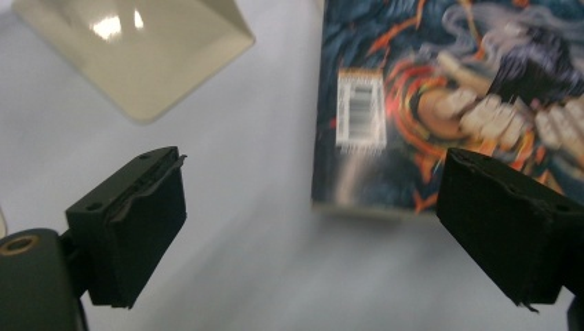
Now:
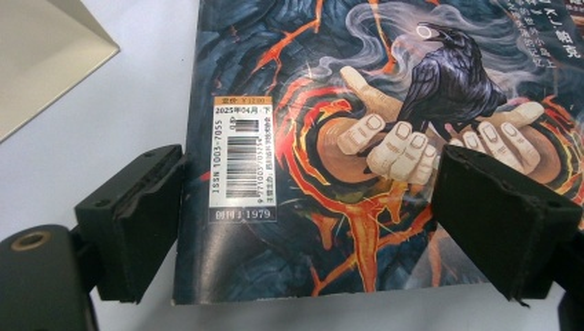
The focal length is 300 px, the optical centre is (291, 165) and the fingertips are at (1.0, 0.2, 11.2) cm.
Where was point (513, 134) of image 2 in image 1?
out of view
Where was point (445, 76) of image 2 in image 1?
[532, 64]
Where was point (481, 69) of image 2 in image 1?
[568, 60]
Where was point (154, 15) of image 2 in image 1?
[280, 18]
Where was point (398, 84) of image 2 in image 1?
[488, 68]
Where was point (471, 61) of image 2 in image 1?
[559, 53]
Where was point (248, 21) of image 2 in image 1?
[363, 17]
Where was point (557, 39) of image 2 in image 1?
out of view
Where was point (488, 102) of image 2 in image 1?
[575, 86]
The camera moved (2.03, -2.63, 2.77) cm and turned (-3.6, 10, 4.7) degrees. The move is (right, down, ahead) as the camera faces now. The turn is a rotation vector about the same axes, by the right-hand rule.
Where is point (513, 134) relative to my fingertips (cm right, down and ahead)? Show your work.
In image 1: out of view, so can't triangulate
Estimated depth ~ 10.8 cm
Right of the camera = (x - centre x) * depth / focal length = (513 - 291) * 10.8 / 300 = 8.0 cm
Down from the camera = (y - centre y) * depth / focal length = (134 - 165) * 10.8 / 300 = -1.1 cm
From the fingertips = (right, down, depth) - fingertips = (8.0, -1.1, 10.8) - (1.0, 0.2, 11.2) = (7.0, -1.3, -0.4) cm
Between the fingers? no
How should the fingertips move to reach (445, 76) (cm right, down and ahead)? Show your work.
In image 1: (532, 64)
Lens distortion: small
Without the rotation = (532, 64) rotated by (3.6, -10, -4.7) degrees = (452, 39)
Shift in y = 39 - 76 = -37 px
Pixels from centre = 39 - 165 = -126 px
Depth = (focal length * move down - pixels from centre * move ahead) / shift = (300 * (-2.63) - (-126) * 2.77) / (-37) = (-789 - (-349.02)) / (-37) = -439.98 / (-37) = 11.9 cm
Right of the camera = (x - centre x) * depth / focal length = (445 - 291) * 11.9 / 300 = 6.1 cm
Down from the camera = (y - centre y) * depth / focal length = (76 - 165) * 11.9 / 300 = -3.5 cm
From the fingertips = (right, down, depth) - fingertips = (6.1, -3.5, 11.9) - (1.0, 0.2, 11.2) = (5.1, -3.7, 0.7) cm
Between the fingers? no
